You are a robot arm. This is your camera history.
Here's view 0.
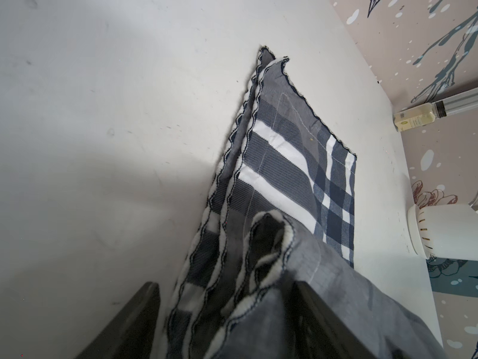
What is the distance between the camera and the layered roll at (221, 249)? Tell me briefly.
Looks like 4.8 in.
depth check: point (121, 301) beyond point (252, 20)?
No.
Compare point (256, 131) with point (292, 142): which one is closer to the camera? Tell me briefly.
Point (256, 131) is closer.
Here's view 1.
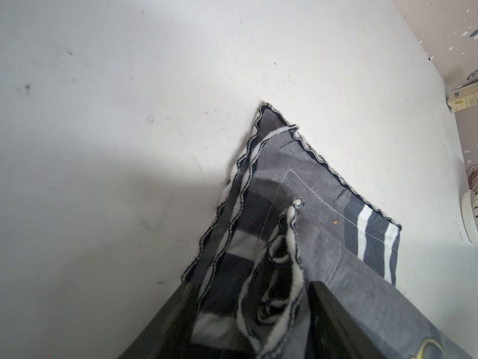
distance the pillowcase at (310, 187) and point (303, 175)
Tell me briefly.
Approximately 0.4 in.
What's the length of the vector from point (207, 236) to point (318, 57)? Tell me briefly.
My estimate is 7.6 in.
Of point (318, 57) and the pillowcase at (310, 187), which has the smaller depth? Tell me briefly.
I'd say the pillowcase at (310, 187).
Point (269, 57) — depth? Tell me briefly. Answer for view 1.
The camera is 6.1 in from point (269, 57).
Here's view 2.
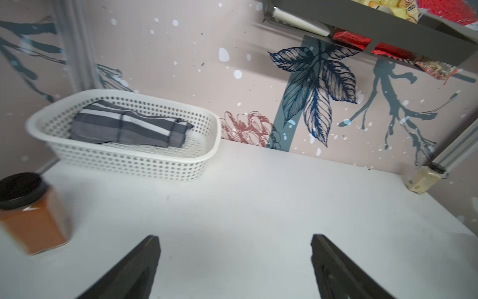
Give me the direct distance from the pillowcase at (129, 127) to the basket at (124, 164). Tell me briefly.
Approximately 4.2 in.
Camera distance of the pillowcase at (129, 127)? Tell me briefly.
Depth: 15.6 in.
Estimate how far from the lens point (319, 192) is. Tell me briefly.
18.6 in from the camera.
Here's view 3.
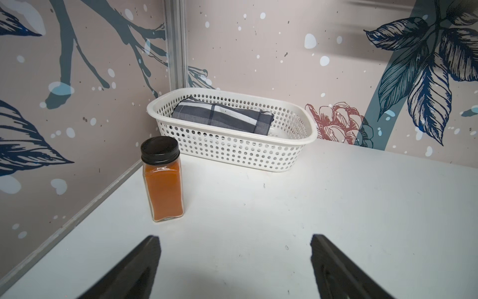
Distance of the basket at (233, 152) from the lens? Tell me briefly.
13.1 in from the camera.
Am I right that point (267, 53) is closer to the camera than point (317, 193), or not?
No.
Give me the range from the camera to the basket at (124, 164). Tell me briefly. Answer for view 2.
That's 13.0 in.
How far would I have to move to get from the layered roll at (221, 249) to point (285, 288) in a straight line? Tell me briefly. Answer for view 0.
roughly 1.8 in
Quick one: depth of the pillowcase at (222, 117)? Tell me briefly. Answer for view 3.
I'd estimate 16.1 in.
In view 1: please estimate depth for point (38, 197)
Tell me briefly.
It's about 3.1 in away.
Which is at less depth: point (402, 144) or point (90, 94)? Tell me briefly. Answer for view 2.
Point (90, 94) is the nearer one.
